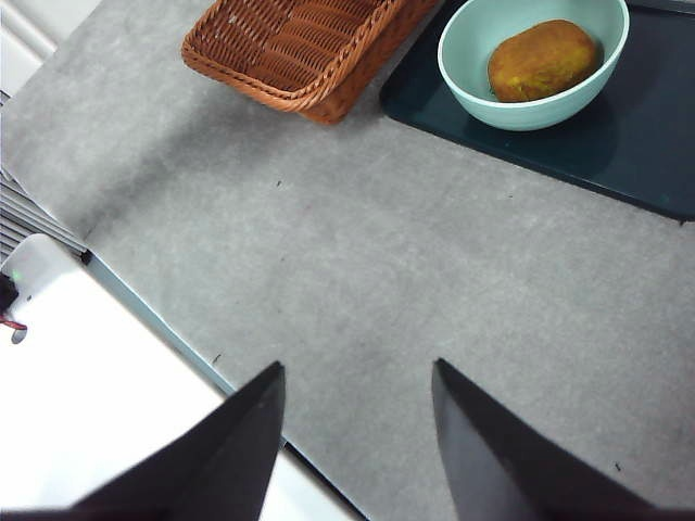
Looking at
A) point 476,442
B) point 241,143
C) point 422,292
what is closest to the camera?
point 476,442

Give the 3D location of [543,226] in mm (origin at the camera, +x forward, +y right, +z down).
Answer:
(327, 125, -22)

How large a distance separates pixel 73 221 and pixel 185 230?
0.151m

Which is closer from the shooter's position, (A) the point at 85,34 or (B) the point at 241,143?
(B) the point at 241,143

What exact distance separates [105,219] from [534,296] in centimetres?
41.0

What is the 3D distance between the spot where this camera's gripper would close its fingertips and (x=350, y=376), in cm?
21.4

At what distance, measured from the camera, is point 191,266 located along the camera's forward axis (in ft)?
1.392

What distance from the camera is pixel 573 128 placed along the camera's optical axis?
1.135ft

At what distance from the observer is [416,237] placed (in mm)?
358

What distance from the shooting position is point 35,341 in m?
0.451

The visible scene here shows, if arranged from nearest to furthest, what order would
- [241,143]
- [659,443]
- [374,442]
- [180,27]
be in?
[659,443] < [374,442] < [241,143] < [180,27]

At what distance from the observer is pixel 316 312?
0.361 metres

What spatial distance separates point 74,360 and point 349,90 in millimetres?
330

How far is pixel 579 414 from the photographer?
0.901ft

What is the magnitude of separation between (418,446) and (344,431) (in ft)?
0.162

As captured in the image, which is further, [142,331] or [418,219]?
[142,331]

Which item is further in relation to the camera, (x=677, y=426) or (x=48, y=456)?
(x=48, y=456)

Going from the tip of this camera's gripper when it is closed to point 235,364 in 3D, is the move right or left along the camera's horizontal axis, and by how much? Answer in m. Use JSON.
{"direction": "left", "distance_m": 0.092}

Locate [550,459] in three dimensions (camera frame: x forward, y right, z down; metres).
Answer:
(0.077, 0.030, 0.031)

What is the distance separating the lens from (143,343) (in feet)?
1.326

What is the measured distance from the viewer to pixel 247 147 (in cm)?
46.3

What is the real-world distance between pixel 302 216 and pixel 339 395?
15.1 cm

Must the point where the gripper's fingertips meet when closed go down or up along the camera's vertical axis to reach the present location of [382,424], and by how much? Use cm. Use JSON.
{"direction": "down", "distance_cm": 7.5}

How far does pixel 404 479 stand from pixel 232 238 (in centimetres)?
23.9

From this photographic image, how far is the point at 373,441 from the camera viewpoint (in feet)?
1.011

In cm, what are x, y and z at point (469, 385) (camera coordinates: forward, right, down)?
(10.5, 2.4, 2.7)

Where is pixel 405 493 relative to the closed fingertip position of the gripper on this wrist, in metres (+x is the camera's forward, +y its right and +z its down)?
(0.166, 0.028, 0.108)
